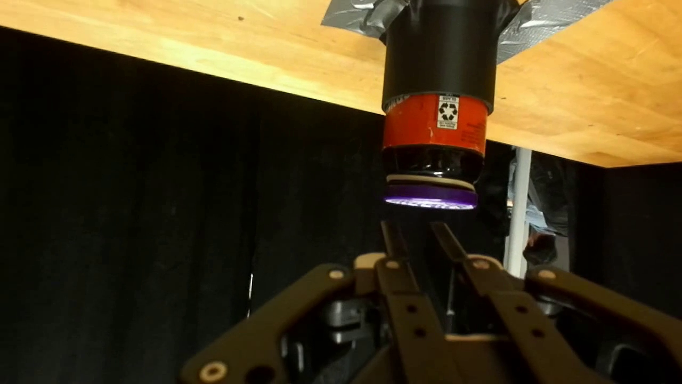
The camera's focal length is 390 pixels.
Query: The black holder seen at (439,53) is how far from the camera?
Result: 0.243 meters
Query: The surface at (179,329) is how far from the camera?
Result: 0.661 meters
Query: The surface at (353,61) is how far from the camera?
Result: 0.372 meters
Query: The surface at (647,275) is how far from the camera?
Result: 0.735 meters
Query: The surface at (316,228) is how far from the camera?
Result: 0.759 meters
